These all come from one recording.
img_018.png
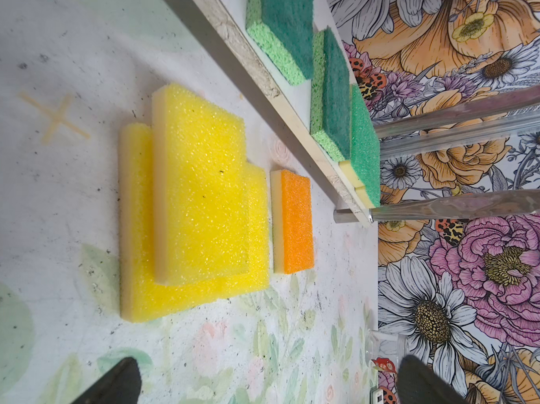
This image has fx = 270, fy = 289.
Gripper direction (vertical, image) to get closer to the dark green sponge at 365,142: up.
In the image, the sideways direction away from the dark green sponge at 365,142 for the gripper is left.
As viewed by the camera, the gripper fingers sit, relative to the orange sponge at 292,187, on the left.
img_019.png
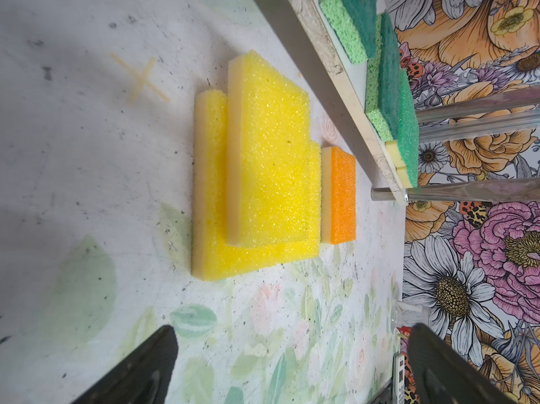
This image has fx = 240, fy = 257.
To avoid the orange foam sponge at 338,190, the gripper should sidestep left.
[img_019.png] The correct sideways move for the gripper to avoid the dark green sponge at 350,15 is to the left.
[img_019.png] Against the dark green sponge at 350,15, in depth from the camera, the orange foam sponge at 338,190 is farther.
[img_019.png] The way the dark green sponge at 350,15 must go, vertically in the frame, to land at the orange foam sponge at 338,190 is down.
